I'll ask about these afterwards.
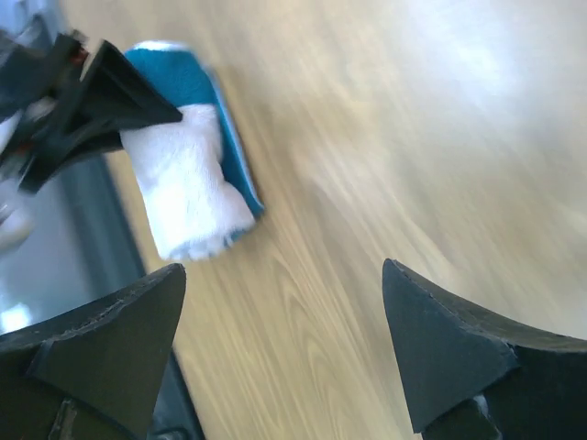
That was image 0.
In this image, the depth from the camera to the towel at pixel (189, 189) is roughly 28 cm.
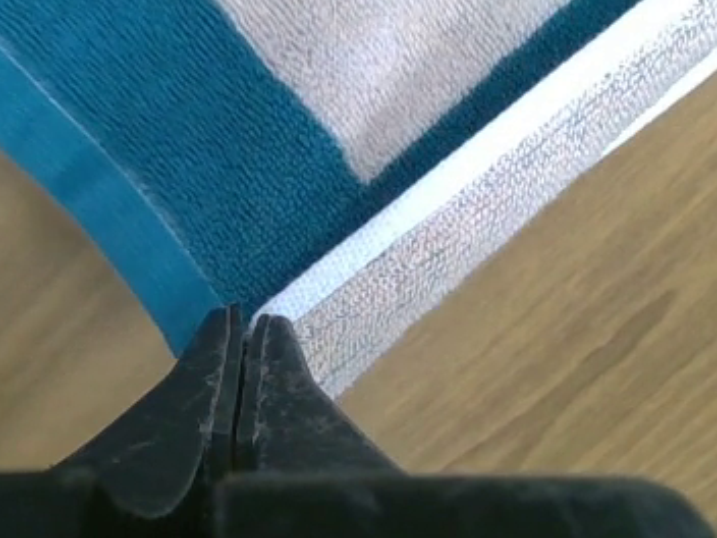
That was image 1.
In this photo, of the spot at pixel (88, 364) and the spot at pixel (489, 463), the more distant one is the spot at pixel (489, 463).
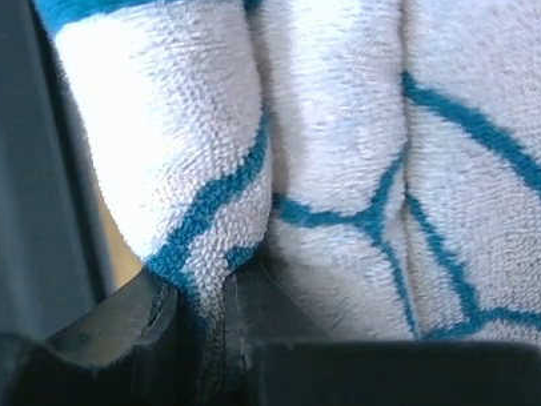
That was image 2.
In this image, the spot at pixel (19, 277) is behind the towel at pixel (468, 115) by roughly 15 cm.
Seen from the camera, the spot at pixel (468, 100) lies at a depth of 11 cm.
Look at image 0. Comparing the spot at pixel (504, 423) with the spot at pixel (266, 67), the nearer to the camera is the spot at pixel (504, 423).
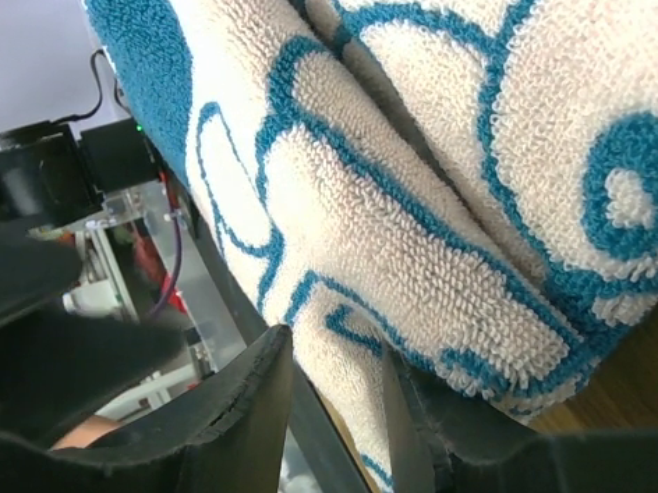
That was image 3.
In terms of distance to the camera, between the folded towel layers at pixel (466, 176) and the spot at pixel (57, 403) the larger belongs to the spot at pixel (57, 403).
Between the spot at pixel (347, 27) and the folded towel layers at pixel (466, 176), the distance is 5 cm.
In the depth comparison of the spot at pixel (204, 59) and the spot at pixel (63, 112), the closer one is the spot at pixel (204, 59).
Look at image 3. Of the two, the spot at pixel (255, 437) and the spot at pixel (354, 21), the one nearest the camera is the spot at pixel (255, 437).
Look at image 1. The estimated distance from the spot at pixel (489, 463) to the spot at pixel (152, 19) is 16 cm.
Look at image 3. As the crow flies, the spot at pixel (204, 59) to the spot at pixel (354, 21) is 4 cm.
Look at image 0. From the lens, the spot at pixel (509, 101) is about 21 cm away.
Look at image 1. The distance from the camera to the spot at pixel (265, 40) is 18 cm.
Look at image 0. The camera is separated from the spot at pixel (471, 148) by 22 cm.
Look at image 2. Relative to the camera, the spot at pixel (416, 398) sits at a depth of 3 cm.
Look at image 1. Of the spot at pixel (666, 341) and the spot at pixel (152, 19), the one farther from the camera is the spot at pixel (666, 341).
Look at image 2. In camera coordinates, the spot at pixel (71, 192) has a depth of 22 cm.
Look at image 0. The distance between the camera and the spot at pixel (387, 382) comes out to 27 cm.
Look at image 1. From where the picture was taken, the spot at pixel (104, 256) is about 19 cm away.
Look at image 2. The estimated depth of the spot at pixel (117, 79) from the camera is 10 cm.
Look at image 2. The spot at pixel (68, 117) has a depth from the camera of 21 cm.
